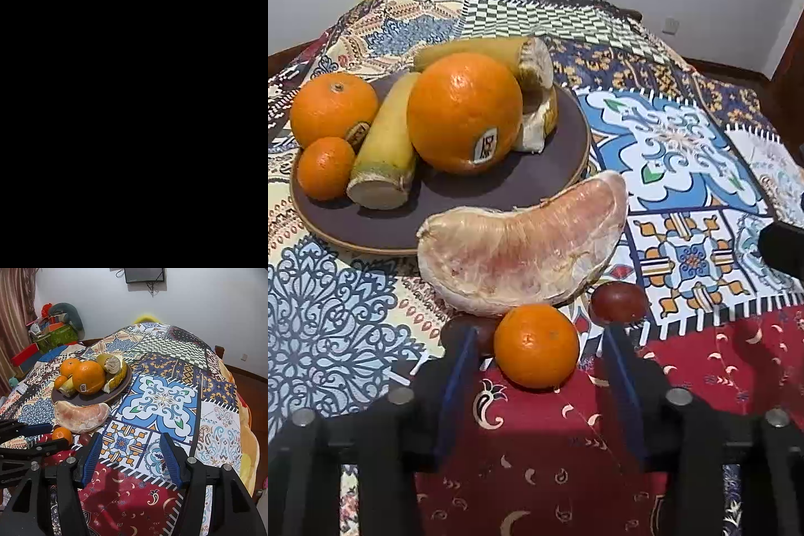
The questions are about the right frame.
1. Confirm or deny: the small mandarin at (536, 347) is wider than 10 mm. Return a boolean.
true
2. Of the pomelo segment at (524, 247) and the small mandarin at (536, 347), which is a longer way from the camera?
the pomelo segment
3. Tell which is farther away: the dark plate at (385, 226) or the patchwork cloth at (680, 148).
the patchwork cloth
